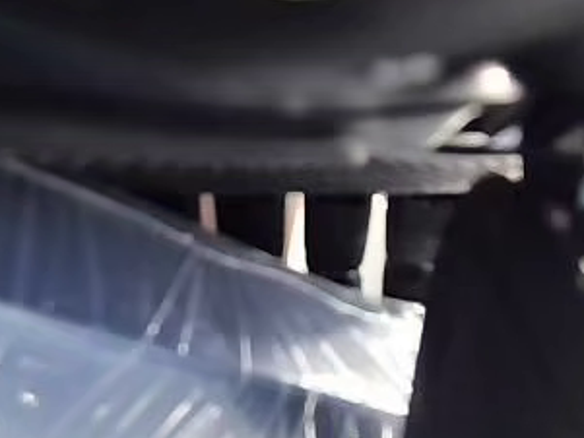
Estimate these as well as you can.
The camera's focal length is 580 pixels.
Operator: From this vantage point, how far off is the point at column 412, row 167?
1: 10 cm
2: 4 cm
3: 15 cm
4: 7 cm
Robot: 4
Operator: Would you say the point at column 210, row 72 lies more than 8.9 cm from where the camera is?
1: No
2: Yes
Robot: 1
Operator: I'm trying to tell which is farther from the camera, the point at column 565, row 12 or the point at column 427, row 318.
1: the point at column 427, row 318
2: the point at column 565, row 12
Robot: 1
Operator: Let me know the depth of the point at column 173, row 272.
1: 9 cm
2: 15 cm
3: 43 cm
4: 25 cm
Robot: 1
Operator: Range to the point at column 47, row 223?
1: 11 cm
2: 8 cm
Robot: 2
